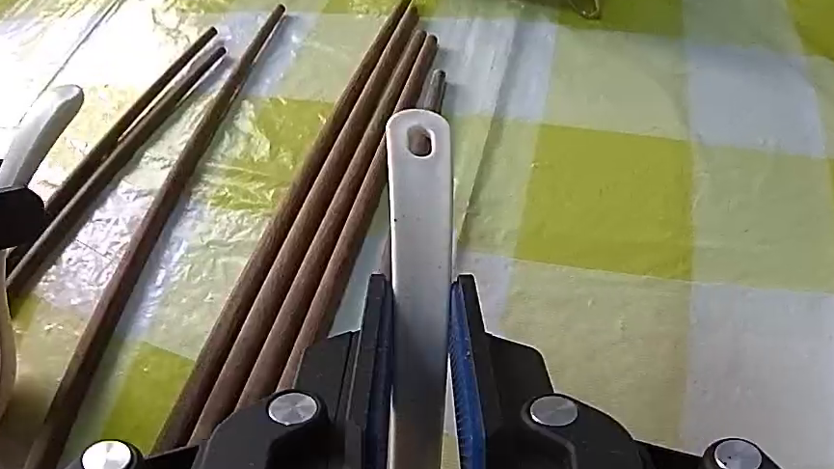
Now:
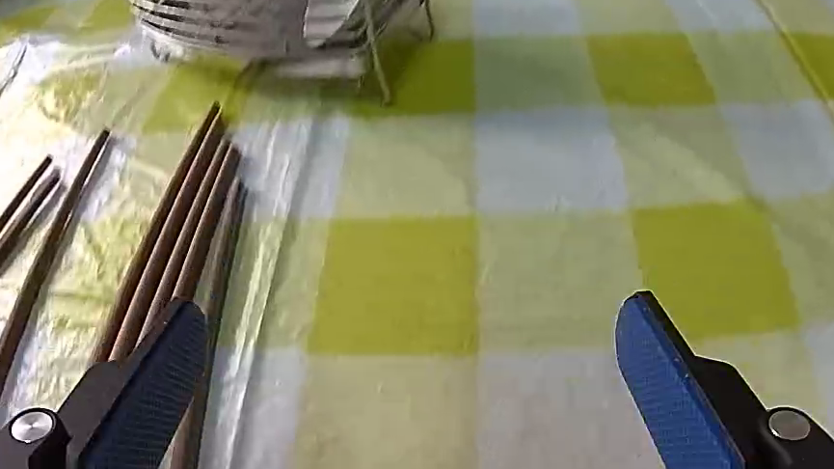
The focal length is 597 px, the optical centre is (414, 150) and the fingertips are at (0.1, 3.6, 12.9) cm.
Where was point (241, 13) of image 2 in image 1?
out of view
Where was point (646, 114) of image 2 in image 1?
out of view
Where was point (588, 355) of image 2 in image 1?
[791, 297]
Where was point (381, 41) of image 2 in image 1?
out of view
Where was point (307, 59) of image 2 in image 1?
out of view
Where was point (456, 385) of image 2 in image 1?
[668, 309]
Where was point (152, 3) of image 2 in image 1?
out of view
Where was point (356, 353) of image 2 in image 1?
[566, 264]
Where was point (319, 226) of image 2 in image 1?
[527, 128]
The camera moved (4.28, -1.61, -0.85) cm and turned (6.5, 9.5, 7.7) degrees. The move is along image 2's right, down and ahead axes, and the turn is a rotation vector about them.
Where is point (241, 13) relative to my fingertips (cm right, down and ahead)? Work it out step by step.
In image 1: out of view, so can't triangulate
Depth ≈ 26.2 cm
Right of the camera ≈ -8.0 cm
Down from the camera ≈ -6.3 cm
From the fingertips = (right, down, depth) − fingertips = (-8.0, -6.3, 26.2) − (0.1, 3.6, 12.9) = (-8.1, -9.9, 13.3) cm
Between the fingers? no
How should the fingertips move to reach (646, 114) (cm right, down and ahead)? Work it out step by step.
In image 1: out of view, so can't triangulate
Depth ≈ 25.1 cm
Right of the camera ≈ 10.3 cm
Down from the camera ≈ -1.6 cm
From the fingertips = (right, down, depth) − fingertips = (10.3, -1.6, 25.1) − (0.1, 3.6, 12.9) = (10.2, -5.2, 12.2) cm
Between the fingers? no
